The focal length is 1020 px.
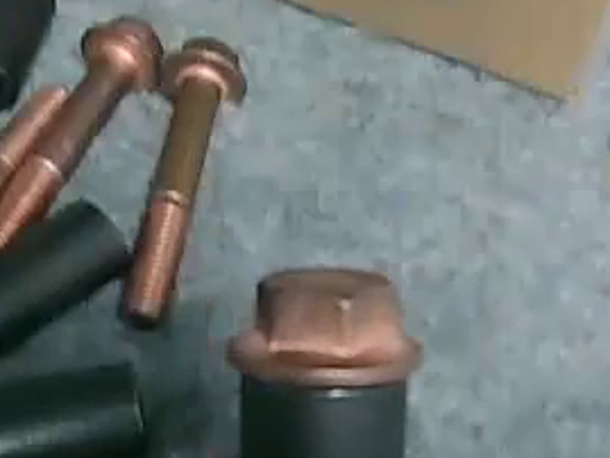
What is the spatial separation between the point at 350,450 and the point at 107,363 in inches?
4.47

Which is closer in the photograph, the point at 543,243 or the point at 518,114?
the point at 543,243

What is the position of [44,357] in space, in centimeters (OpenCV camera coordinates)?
(-5.2, 2.6, 20.9)

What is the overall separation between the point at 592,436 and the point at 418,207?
6.9cm

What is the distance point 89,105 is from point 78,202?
3.3cm

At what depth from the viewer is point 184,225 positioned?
226 mm

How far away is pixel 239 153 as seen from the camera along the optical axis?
0.247 m

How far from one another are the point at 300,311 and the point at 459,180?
0.478 feet

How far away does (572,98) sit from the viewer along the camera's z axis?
262mm

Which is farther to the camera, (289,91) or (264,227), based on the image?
(289,91)

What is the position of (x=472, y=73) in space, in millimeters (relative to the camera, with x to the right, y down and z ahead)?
(44, -41, 268)

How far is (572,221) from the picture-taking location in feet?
0.777

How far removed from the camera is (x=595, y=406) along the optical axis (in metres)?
0.202

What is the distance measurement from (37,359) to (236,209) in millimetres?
56

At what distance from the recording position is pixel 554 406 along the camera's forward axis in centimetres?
20.2

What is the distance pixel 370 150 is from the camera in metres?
0.249

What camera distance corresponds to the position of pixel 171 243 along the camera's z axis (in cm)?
22.1

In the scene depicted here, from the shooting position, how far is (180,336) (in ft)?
0.698

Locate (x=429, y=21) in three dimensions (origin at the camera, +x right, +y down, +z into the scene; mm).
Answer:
(32, -53, 263)

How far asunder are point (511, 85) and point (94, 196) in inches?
4.32
